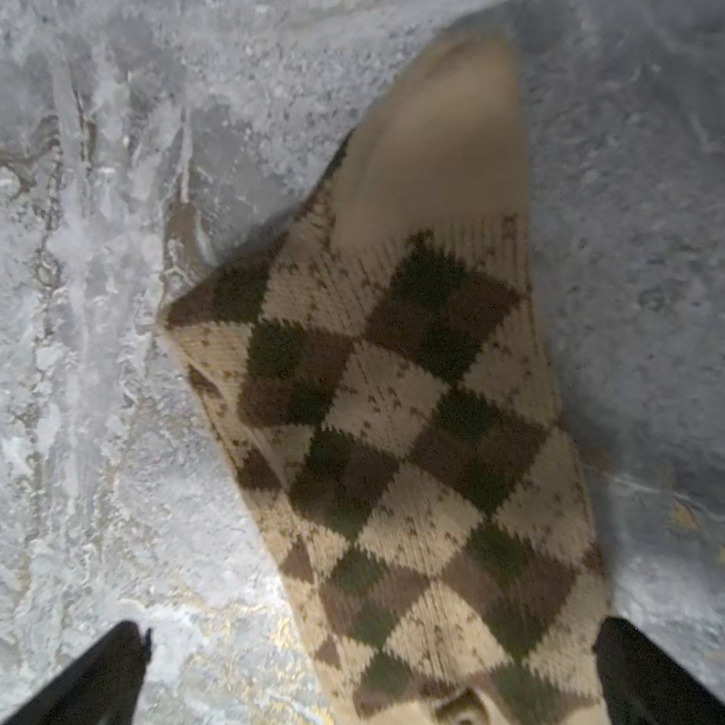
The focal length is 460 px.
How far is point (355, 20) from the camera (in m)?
0.112
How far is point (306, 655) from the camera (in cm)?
14.2
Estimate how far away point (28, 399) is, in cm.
15.0
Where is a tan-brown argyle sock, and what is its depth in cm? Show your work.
Pixel: (358, 346)
Endpoints: (233, 468), (558, 410)
Apparent span = √((558 − 233)² + (468 − 410)²) = 330 px
Actual span ≈ 8.4 cm
Distance from the camera = focal length × actual span ÷ apparent span = 460 × 8.4 ÷ 330 = 11.7 cm
